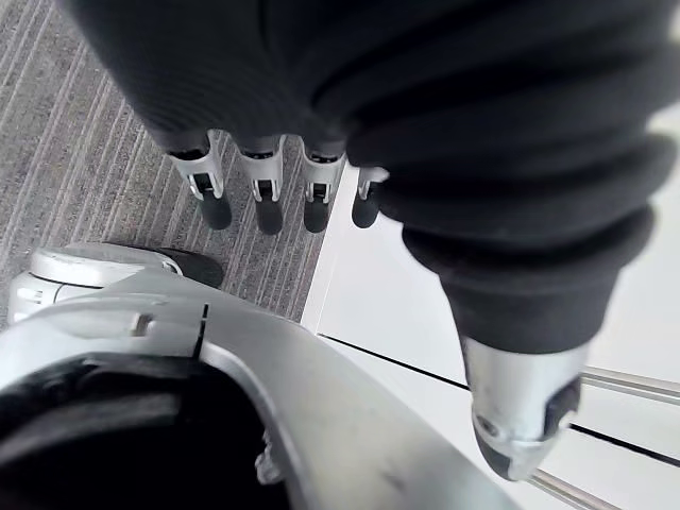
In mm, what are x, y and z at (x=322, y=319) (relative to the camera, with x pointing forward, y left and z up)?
(581, 47, -99)

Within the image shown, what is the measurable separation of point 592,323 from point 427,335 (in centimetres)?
28.5

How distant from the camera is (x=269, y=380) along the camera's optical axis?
73 mm

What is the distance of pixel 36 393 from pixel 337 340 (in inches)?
18.61

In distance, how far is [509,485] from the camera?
0.690 feet

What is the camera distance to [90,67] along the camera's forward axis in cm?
46.0

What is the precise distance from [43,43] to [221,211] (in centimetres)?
51.9

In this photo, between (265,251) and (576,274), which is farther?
(265,251)

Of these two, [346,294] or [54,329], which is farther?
[346,294]

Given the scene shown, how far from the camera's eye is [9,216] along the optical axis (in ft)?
1.392

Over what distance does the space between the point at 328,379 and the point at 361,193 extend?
0.082m

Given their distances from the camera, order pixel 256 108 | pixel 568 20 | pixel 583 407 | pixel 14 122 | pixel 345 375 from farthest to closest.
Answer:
pixel 14 122, pixel 583 407, pixel 345 375, pixel 256 108, pixel 568 20

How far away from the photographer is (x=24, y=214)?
43.2cm

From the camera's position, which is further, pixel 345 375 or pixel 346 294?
pixel 346 294

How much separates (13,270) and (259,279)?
33.0cm

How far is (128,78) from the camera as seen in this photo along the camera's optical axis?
0.066 m

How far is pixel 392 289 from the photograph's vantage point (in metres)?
0.435

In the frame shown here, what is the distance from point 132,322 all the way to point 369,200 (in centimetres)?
9.6

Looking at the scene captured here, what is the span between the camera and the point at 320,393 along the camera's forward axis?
74 mm

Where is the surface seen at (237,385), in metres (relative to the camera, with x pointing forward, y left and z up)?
(0.083, 0.029, -0.031)

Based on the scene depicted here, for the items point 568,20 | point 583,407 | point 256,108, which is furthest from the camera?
point 583,407

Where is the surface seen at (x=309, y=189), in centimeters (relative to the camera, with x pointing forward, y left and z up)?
(15.6, 1.9, 3.7)

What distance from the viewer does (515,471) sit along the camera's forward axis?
99mm
